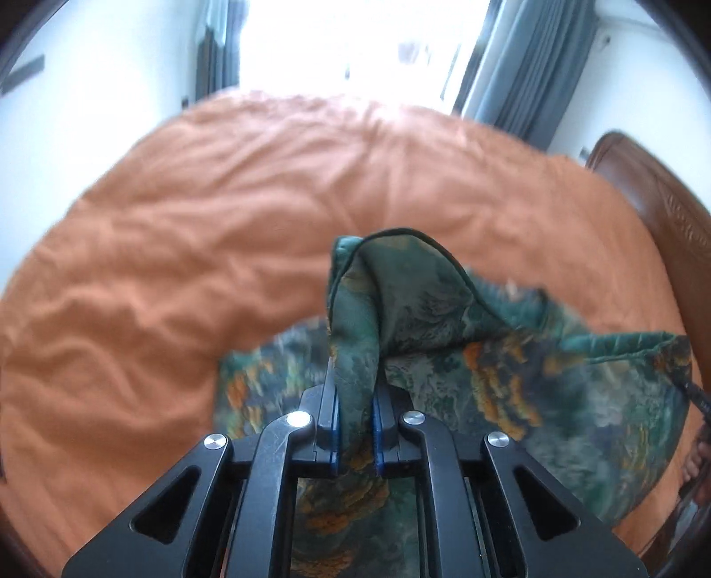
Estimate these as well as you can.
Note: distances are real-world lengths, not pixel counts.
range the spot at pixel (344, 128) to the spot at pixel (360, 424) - 63.6 cm
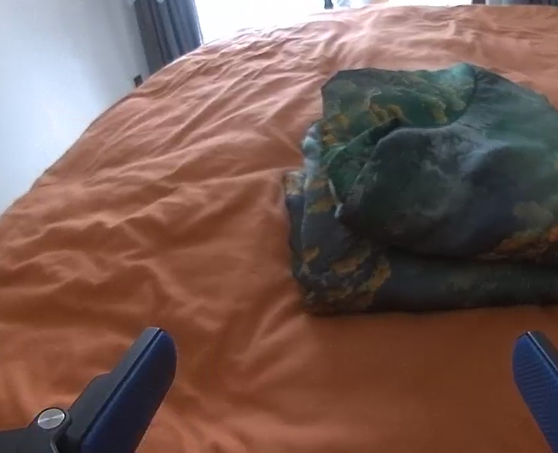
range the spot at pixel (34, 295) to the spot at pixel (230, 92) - 54.9 cm
